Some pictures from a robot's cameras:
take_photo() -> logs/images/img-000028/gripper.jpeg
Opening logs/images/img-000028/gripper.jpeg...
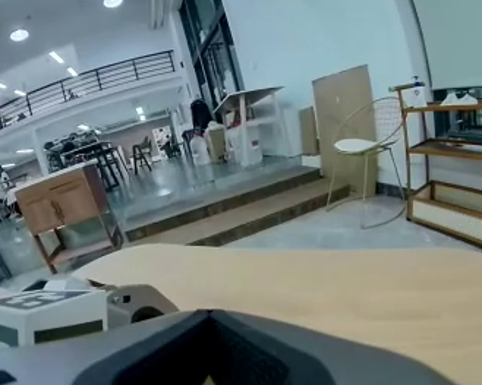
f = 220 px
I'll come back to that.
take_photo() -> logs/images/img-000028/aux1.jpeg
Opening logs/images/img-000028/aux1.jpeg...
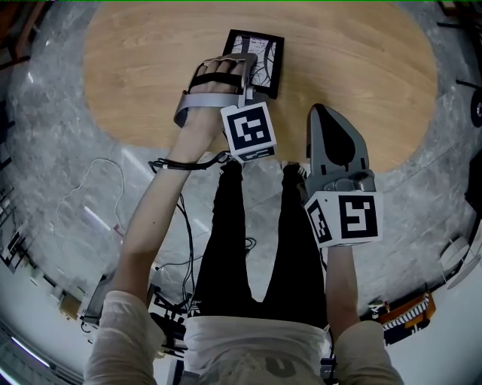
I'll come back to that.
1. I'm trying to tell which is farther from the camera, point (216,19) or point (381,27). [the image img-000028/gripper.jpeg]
Point (216,19)
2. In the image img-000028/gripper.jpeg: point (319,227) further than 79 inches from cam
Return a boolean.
False
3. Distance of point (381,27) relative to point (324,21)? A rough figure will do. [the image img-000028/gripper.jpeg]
13 inches
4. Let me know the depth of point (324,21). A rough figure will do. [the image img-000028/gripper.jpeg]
37 inches
